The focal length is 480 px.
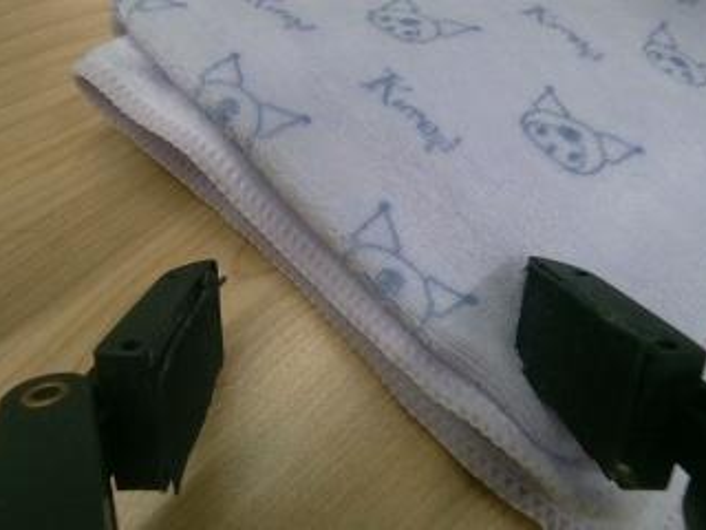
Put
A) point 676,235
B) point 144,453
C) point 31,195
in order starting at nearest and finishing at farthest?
1. point 144,453
2. point 676,235
3. point 31,195

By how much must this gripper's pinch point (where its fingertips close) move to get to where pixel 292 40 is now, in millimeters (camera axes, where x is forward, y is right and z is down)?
(6, -18, -63)

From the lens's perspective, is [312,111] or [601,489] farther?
[312,111]

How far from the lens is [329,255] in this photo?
0.344 ft

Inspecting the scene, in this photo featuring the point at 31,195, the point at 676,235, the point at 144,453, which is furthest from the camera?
the point at 31,195

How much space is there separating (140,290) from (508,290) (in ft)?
0.274

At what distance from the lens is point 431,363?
3.31 inches

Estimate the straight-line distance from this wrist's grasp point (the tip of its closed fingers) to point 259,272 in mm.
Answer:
27

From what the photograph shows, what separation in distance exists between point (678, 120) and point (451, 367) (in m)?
0.087

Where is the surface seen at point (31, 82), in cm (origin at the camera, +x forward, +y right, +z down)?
(13.9, -9.9, -5.6)

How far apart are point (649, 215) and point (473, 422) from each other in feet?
0.188

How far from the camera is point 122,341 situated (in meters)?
0.065

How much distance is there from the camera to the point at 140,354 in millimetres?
61

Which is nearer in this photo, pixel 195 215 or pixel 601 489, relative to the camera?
pixel 601 489

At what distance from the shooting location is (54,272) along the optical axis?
11.2cm

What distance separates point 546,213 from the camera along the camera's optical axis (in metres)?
0.096

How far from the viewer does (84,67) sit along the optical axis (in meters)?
0.116

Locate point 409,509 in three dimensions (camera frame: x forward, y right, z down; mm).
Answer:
(99, 11, 50)

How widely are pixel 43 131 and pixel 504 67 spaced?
0.415 feet

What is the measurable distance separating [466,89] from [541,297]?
59 mm

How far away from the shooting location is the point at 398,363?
9.8 cm

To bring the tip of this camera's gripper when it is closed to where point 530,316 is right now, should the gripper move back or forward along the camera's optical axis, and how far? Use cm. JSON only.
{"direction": "back", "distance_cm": 2.9}

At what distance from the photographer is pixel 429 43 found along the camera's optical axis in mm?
127

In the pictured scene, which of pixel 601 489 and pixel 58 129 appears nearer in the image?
pixel 601 489

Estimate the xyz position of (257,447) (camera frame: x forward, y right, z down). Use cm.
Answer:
(10.0, -2.1, 3.9)

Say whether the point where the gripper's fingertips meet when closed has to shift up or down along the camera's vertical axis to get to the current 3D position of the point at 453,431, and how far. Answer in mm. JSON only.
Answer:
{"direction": "down", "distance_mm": 28}

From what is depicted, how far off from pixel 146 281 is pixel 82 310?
0.052 ft
